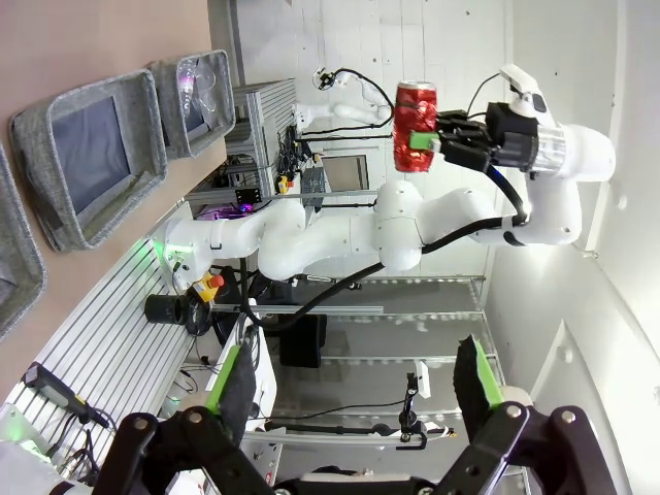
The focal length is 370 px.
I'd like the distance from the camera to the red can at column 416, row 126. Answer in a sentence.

Relative to the camera, the red can at column 416, row 126 sits at a depth of 0.47 m.

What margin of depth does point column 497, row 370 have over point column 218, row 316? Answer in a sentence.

The distance from the camera to point column 497, row 370 minus the distance to point column 218, row 316 comes out to 1.79 m.

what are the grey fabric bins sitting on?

A brown tabletop

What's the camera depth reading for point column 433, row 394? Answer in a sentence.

The camera's distance to point column 433, row 394 comes out to 3.06 m.

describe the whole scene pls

The view is rotated sideways and shows a robot workspace with a white arm gripping a red can, and the camera's own dark gripper fingers with green strips at the bottom edge. Grey fabric bins sit on a brown table at the left, one holding something clear. Behind are another white robot arm, metal framing, cables and white walls.

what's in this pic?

A wrist camera view, turned sideways, of a white robot arm holding a shiny red can in its gripper near a table with grey fabric bins.

